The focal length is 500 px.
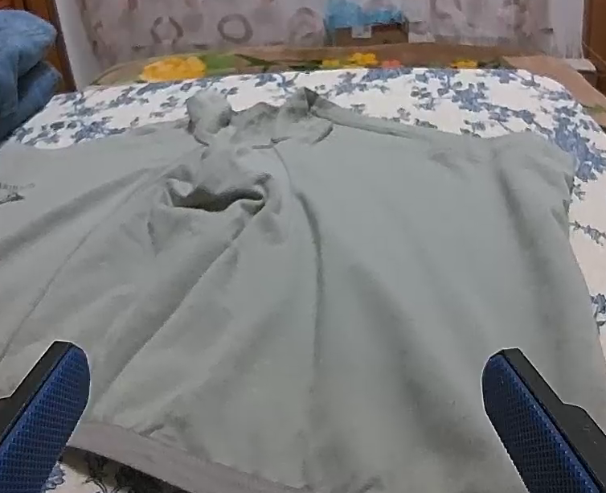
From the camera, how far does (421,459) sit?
0.14 metres

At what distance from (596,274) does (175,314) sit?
198 mm

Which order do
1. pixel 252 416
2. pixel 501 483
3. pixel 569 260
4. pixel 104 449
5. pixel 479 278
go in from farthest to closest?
pixel 479 278 → pixel 569 260 → pixel 252 416 → pixel 104 449 → pixel 501 483

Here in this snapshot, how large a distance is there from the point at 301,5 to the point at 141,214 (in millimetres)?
1978

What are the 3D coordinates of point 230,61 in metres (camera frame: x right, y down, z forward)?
(-0.218, -0.554, 1.408)

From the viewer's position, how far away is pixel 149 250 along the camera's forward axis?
0.26 m

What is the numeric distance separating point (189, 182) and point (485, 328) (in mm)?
197

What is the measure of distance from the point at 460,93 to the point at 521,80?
0.08m

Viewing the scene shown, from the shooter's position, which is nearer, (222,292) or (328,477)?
(328,477)

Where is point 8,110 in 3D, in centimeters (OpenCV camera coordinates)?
(-29.1, -13.0, 41.4)

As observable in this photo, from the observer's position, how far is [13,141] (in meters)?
0.41

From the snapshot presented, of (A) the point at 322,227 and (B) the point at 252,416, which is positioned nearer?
(B) the point at 252,416

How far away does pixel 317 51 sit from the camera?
1432 mm

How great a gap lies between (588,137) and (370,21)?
1.75 metres

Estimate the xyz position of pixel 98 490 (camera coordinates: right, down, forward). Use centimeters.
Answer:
(-7.1, 8.8, 15.0)

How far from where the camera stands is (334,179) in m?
0.30

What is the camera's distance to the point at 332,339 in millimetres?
191

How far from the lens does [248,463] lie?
0.15m

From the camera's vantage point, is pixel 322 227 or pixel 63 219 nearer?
pixel 322 227

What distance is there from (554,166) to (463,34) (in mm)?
1974

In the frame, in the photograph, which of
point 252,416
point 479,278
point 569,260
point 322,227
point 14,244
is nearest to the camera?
point 252,416

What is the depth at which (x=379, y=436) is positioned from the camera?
0.15 meters

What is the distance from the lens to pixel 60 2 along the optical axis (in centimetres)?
200.5
